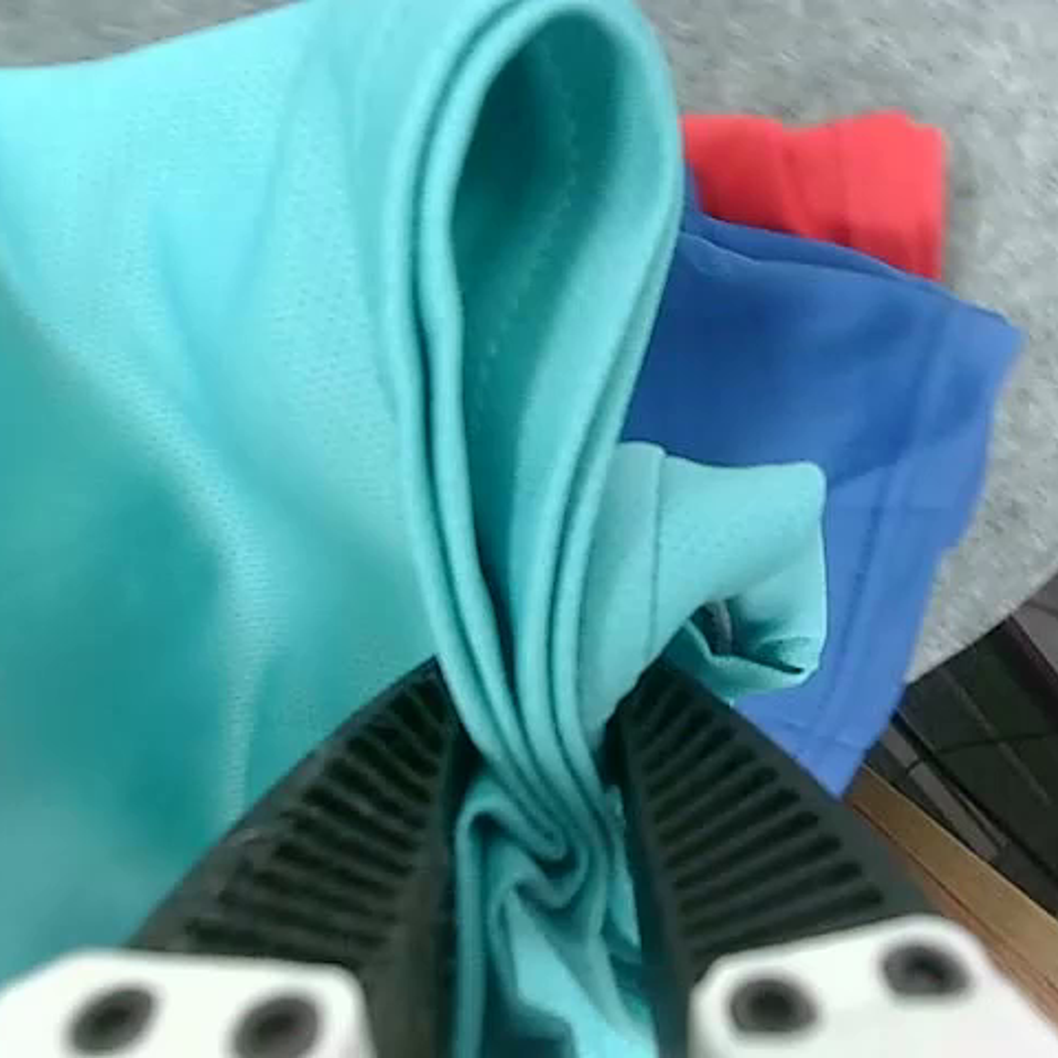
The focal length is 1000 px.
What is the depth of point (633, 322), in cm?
10.5
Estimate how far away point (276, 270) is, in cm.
12.2
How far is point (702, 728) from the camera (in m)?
0.109
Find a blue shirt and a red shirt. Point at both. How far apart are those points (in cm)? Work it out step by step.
Blue shirt: at (838, 419), depth ~ 23.9 cm
Red shirt: at (821, 179), depth ~ 23.9 cm
Difference in the image plane ~ 5.7 cm
Depth difference = 23.9 - 23.9 = 0.0 cm
Distance = sqrt(difference in the image plane**2 + depth difference**2) = sqrt(5.7**2 + 0.0**2) = 5.7 cm
